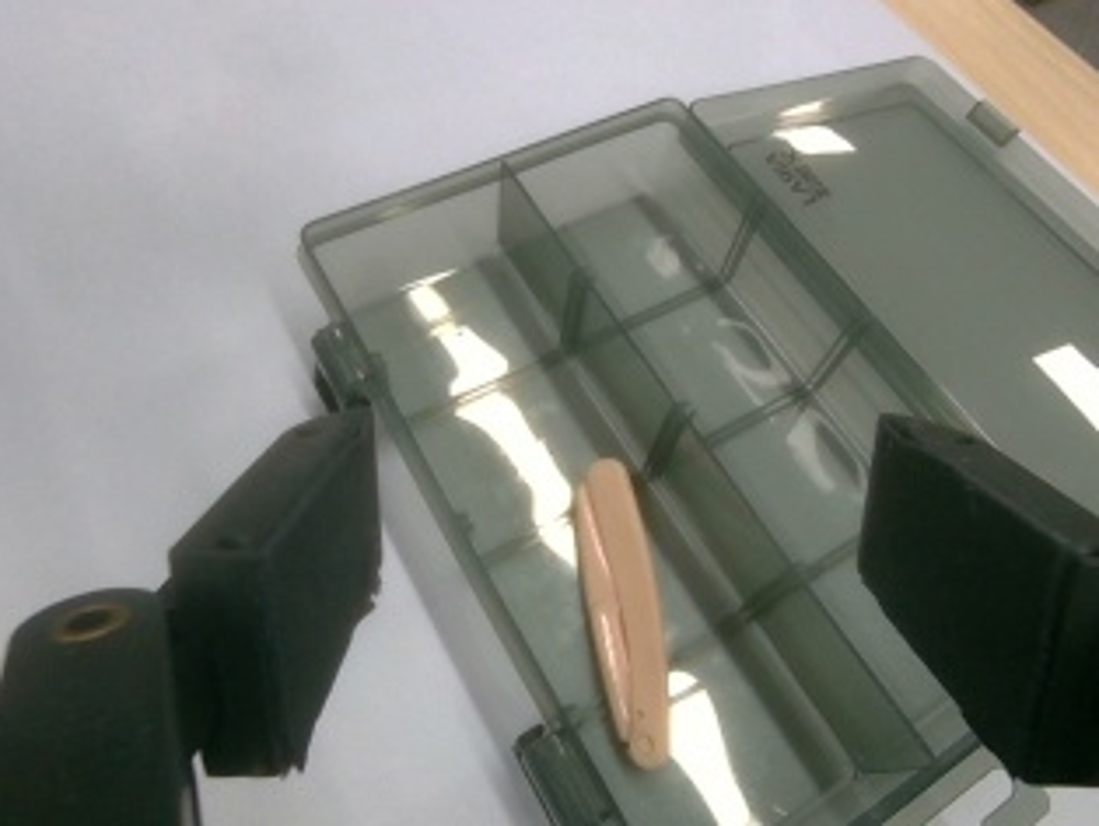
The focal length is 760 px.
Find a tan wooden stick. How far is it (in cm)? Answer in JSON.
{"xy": [624, 614], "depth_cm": 19.7}
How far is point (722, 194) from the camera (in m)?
0.25
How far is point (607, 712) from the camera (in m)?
0.20
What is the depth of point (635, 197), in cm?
27.9
